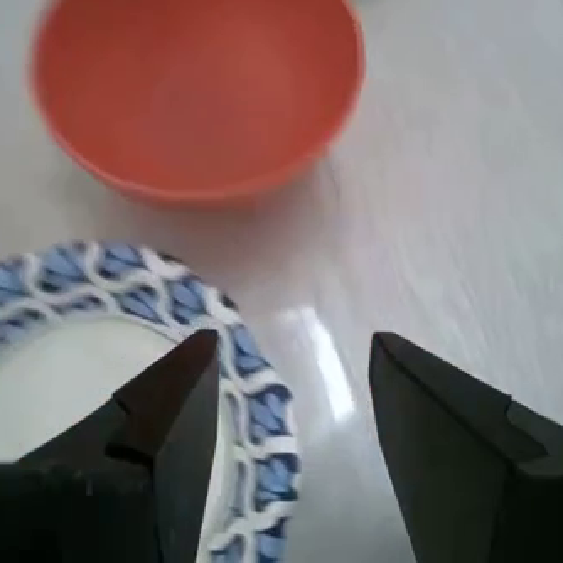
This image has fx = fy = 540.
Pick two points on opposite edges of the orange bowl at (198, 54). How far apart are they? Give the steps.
Real span ≈ 16.2 cm
Edge pixels: (32, 80), (359, 80)
Apparent span = 359 - 32 = 327 px
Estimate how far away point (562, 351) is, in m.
0.302
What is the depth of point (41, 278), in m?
0.290
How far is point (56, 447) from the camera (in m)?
0.062
